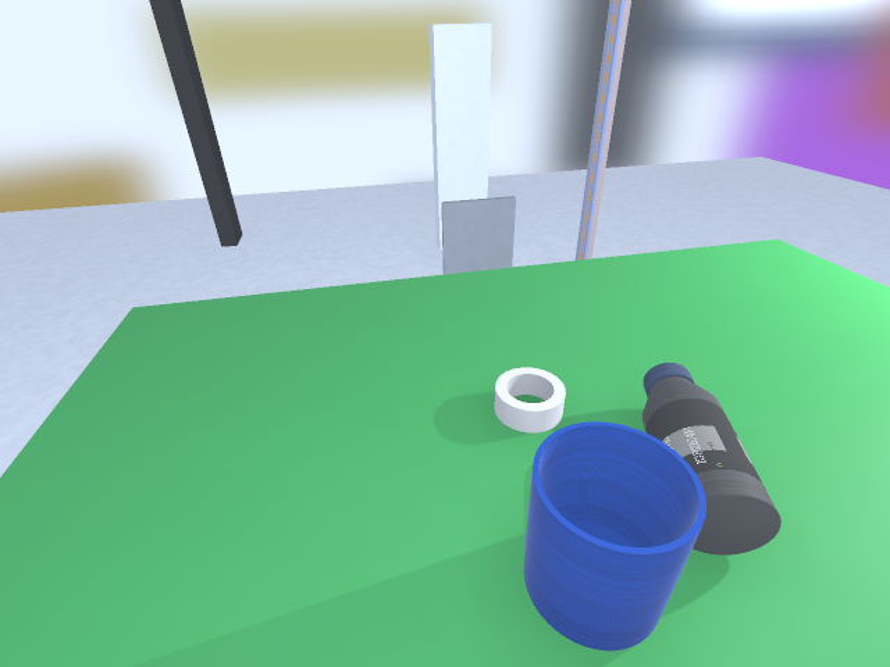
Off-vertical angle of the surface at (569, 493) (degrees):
1°
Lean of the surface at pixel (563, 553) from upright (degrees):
1°
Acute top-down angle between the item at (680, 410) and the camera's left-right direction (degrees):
82°
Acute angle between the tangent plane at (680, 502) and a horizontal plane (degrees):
89°
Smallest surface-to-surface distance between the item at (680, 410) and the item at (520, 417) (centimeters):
5 centimetres
